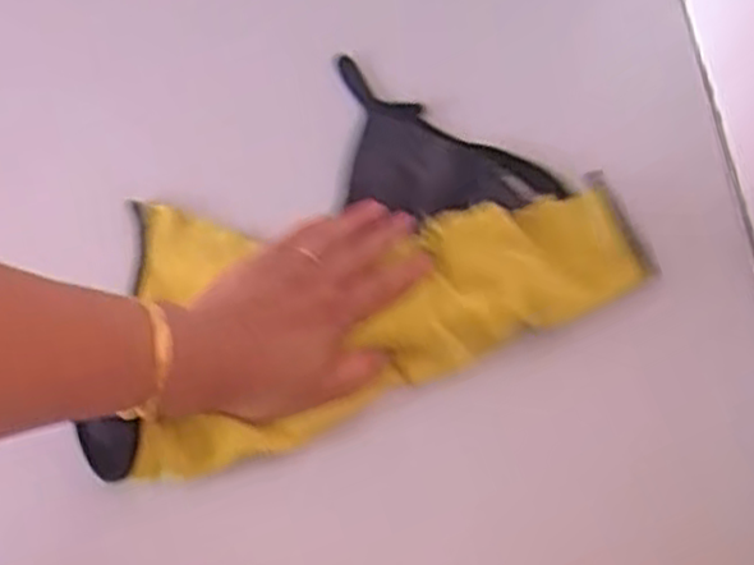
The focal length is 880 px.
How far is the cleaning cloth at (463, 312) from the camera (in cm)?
51.2
